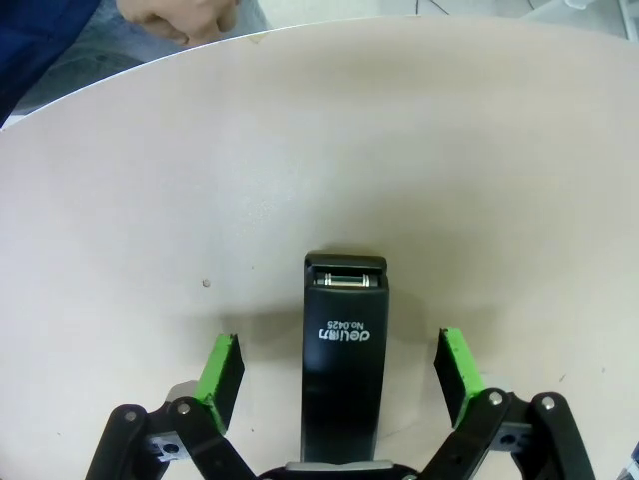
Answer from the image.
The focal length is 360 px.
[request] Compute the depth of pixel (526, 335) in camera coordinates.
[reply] Pixel (526, 335) has a depth from the camera of 15.3 centimetres.
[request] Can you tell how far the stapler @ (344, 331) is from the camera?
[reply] From where the picture was taken, the stapler @ (344, 331) is about 11.3 centimetres away.
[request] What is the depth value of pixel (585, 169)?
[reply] The distance between the lens and pixel (585, 169) is 13.0 centimetres.
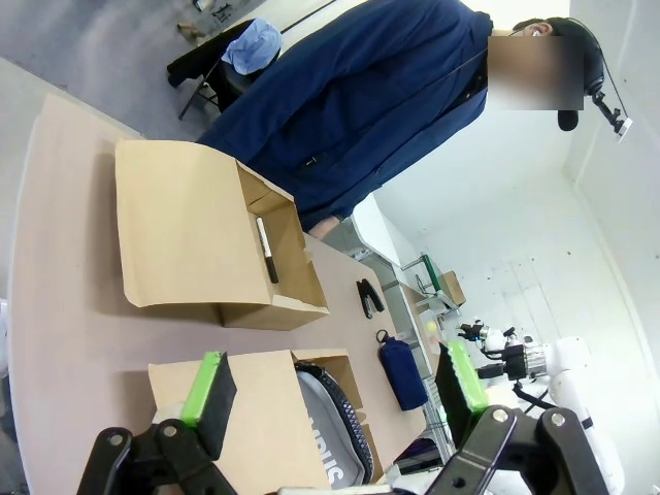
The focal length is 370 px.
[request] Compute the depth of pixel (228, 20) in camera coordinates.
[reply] Pixel (228, 20) has a depth from the camera of 218.2 centimetres.
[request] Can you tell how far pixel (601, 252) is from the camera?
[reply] From where the picture was taken, pixel (601, 252) is about 284.1 centimetres away.
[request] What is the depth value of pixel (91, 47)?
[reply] The distance between the lens and pixel (91, 47) is 140.4 centimetres.
